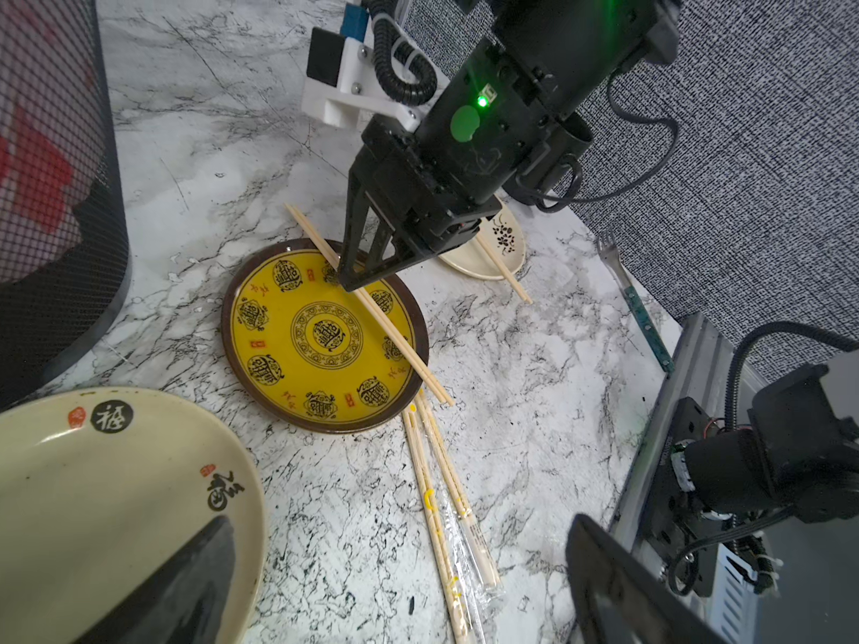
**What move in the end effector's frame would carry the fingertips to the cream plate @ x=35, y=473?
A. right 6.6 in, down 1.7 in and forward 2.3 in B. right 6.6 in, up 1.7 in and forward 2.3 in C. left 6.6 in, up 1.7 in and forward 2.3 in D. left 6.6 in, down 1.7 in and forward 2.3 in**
D. left 6.6 in, down 1.7 in and forward 2.3 in

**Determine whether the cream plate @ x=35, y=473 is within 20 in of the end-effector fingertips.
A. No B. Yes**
B. Yes

